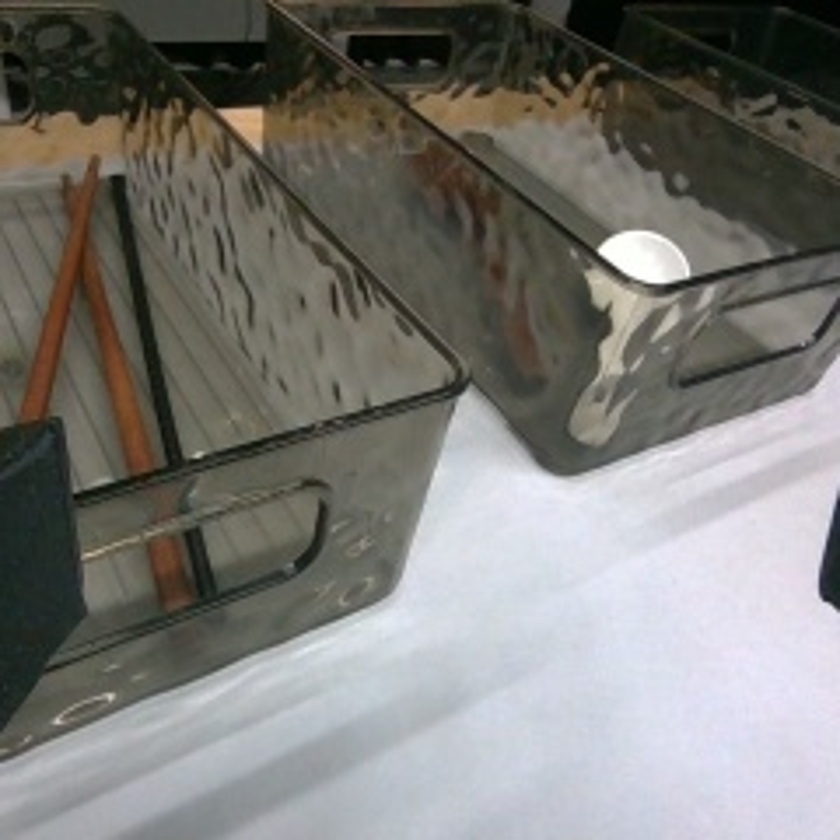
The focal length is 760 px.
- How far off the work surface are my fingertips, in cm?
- 9.6 cm
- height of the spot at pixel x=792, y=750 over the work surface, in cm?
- 0.0 cm
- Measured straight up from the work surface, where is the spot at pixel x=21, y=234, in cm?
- 0.0 cm
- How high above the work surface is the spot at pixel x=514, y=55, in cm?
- 5.4 cm
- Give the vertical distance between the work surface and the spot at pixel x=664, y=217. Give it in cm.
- 2.4 cm
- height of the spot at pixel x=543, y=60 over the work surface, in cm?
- 5.9 cm
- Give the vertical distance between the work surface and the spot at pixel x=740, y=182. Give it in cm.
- 5.7 cm
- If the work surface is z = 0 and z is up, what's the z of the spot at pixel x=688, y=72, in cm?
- 6.0 cm
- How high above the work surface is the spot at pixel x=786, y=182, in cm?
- 6.6 cm
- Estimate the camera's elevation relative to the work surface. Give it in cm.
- 17.6 cm
